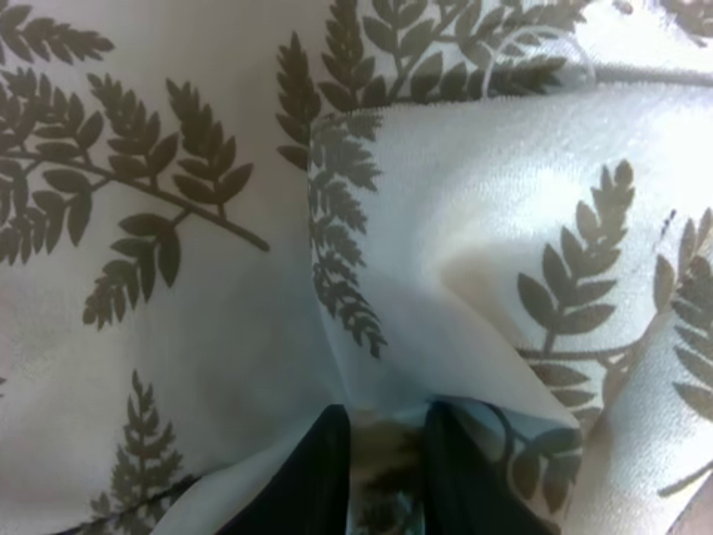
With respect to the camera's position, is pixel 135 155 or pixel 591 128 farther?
pixel 135 155

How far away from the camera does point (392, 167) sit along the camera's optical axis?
87mm

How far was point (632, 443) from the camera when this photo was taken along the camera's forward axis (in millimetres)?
81

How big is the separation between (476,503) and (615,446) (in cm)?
3.8

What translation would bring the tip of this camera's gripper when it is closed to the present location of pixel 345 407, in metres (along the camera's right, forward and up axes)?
(-0.008, 0.004, 0.006)

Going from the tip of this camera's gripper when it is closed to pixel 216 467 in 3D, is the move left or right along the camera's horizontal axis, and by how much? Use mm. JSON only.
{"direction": "left", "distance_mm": 36}

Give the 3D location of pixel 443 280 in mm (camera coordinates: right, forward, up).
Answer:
(15, 83, -2)

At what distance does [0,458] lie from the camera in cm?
10.8

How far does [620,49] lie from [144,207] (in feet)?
0.33

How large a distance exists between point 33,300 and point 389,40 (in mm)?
95

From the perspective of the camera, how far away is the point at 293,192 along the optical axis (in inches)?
4.13

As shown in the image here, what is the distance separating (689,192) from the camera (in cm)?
7.9

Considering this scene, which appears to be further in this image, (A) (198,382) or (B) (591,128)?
(A) (198,382)

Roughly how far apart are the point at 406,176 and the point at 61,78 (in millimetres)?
83

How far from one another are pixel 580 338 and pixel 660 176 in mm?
31

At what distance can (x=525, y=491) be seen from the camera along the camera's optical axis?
0.271ft

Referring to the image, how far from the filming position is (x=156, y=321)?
0.344ft

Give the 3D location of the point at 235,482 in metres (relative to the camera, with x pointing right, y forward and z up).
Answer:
(-0.025, 0.100, -0.044)

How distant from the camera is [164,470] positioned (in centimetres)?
10.4

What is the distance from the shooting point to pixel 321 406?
0.10 metres

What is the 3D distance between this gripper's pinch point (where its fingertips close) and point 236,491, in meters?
0.03

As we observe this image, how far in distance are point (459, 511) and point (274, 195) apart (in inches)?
2.80

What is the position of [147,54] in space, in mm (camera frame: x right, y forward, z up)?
(-46, 109, 47)

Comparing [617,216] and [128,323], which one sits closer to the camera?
[617,216]
